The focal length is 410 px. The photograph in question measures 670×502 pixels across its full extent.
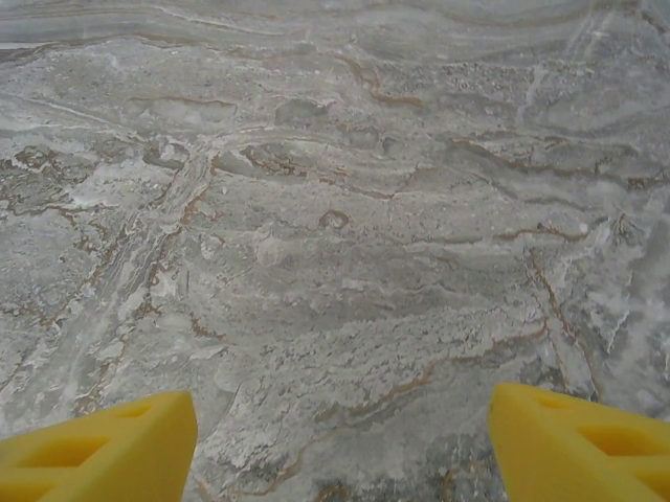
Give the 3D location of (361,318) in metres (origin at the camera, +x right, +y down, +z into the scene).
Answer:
(0.011, 0.030, 0.183)

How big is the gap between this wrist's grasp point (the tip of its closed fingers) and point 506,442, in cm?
3.6

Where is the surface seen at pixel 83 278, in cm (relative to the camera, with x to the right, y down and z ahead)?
(-12.2, 1.4, 19.5)

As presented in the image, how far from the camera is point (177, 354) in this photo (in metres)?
0.177

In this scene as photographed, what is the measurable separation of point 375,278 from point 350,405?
5.7 cm

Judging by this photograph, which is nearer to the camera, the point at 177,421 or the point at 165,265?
the point at 177,421

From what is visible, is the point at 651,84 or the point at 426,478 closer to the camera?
the point at 426,478

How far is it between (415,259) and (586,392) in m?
0.089

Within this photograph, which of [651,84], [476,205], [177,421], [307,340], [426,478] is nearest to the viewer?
[177,421]

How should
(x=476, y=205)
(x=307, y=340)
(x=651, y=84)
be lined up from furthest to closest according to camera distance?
(x=651, y=84)
(x=476, y=205)
(x=307, y=340)

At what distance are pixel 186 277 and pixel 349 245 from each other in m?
0.079

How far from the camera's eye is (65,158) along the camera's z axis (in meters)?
0.230

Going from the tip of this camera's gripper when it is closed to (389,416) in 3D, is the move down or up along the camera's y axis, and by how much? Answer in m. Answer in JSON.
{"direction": "down", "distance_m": 0.031}

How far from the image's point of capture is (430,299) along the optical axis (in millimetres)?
186

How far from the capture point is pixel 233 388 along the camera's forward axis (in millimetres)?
170

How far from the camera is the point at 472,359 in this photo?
17.3 centimetres

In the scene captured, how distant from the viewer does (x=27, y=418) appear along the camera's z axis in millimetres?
166

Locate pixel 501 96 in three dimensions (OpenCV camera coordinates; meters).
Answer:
(0.099, -0.093, 0.245)

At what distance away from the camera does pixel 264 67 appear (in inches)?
10.27

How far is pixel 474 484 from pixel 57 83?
1.049 ft

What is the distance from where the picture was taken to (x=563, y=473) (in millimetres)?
65

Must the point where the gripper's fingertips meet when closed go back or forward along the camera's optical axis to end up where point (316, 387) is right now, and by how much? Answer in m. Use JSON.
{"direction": "forward", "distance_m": 0.076}

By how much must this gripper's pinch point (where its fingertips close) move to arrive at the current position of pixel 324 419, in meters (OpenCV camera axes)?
(-0.006, 0.032, 0.070)

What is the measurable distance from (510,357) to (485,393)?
2.0cm

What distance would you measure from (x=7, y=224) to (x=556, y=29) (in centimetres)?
35.2

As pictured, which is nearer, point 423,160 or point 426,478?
point 426,478

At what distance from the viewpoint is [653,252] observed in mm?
195
